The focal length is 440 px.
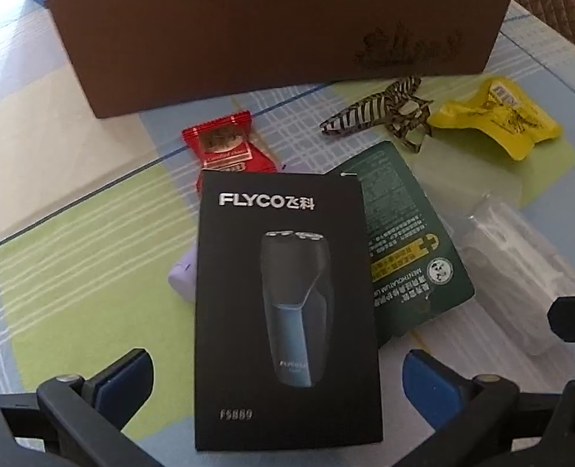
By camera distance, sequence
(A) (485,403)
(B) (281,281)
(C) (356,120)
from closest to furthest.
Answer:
(A) (485,403)
(B) (281,281)
(C) (356,120)

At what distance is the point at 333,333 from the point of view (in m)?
0.181

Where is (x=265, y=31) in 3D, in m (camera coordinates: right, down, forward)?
(-0.015, -0.145, 0.286)

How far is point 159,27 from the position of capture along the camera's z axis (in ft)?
0.866

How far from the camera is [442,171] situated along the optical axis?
29.6 centimetres

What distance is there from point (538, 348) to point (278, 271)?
0.157m

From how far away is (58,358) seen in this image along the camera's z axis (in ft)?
0.757

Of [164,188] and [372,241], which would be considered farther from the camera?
[164,188]

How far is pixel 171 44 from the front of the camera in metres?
0.279

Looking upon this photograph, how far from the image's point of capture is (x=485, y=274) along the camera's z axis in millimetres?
217

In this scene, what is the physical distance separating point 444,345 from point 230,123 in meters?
0.207

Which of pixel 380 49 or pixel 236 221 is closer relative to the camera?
pixel 236 221

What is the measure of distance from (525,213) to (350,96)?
6.44 inches

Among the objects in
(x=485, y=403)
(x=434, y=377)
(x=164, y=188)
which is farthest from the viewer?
(x=164, y=188)

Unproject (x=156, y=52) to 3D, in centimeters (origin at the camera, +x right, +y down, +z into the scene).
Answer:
(-9.3, -13.0, 28.2)

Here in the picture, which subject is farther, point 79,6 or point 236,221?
point 79,6

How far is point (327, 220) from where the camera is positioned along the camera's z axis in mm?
203

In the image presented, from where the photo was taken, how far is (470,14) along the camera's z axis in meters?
0.293

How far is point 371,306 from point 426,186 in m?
0.131

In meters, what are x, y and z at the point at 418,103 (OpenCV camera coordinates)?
(0.098, -0.098, 0.306)

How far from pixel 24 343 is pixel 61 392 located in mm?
193

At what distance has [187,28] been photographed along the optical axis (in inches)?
10.62

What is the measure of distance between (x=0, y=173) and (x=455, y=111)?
0.374 meters
